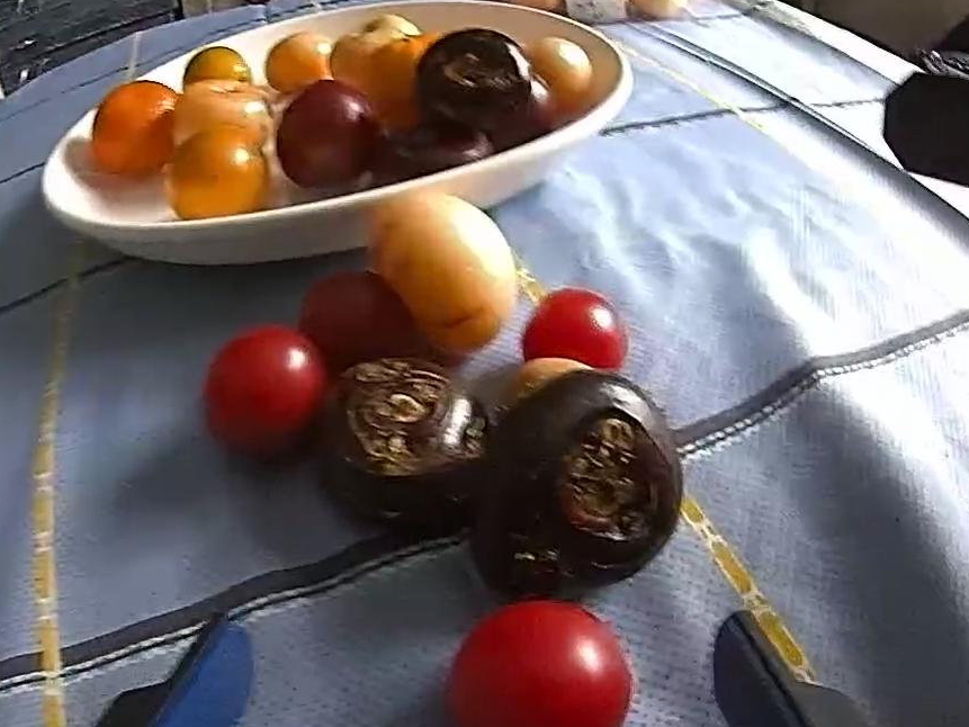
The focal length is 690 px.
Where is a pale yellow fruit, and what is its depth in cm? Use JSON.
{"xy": [445, 271], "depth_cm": 16.4}
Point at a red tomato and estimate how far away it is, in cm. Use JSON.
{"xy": [540, 682], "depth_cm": 10.8}
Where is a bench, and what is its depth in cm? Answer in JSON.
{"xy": [876, 457], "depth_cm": 16.3}
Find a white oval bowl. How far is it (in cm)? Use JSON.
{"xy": [212, 226], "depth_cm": 18.4}
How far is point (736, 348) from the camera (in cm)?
19.4
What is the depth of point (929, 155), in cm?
9.2
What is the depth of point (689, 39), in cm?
38.6
